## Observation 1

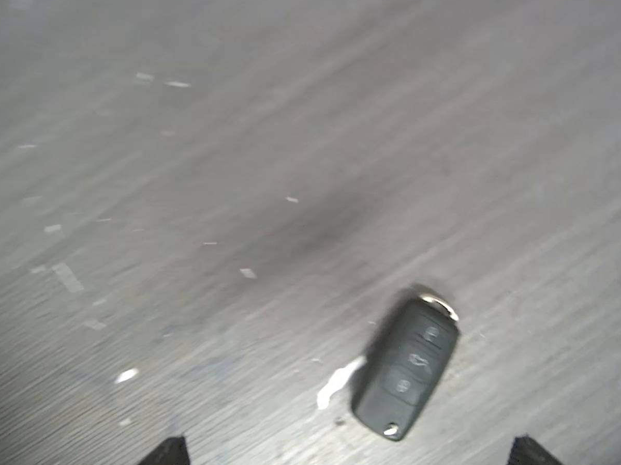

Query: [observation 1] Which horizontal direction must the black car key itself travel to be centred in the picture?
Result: left
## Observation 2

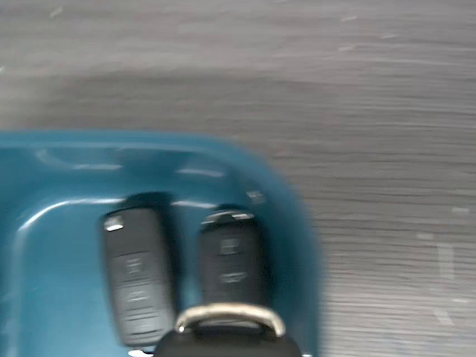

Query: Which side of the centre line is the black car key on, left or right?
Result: left
